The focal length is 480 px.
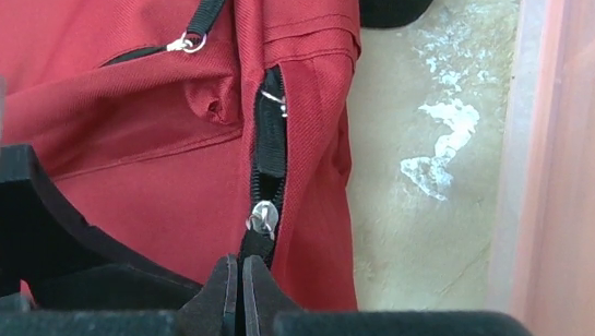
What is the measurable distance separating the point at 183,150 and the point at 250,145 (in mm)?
58

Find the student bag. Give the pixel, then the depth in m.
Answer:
(105,8), 0.234 m

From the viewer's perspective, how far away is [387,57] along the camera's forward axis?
0.307 meters

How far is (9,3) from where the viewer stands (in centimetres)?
27.4

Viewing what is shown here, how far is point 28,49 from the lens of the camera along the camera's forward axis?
0.863 ft

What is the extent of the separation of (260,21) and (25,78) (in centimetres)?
15.4

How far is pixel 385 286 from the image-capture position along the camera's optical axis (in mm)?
301

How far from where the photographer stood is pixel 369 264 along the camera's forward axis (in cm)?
30.4

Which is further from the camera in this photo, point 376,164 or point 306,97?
point 376,164

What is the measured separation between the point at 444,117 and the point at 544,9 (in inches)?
4.77

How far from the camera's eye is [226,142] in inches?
9.21

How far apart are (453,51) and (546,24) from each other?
12.0 centimetres

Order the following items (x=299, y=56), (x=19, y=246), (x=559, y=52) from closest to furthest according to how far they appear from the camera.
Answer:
(x=19, y=246)
(x=559, y=52)
(x=299, y=56)

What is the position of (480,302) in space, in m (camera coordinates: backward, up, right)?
(-0.285, -0.076, 0.103)

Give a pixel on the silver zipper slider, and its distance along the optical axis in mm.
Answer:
[262, 218], 182 mm

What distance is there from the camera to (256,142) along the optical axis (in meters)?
0.192

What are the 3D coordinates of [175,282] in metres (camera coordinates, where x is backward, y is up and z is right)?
(-0.190, -0.046, -0.050)

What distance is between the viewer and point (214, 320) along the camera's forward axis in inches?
3.38

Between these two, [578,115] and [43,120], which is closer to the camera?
[578,115]
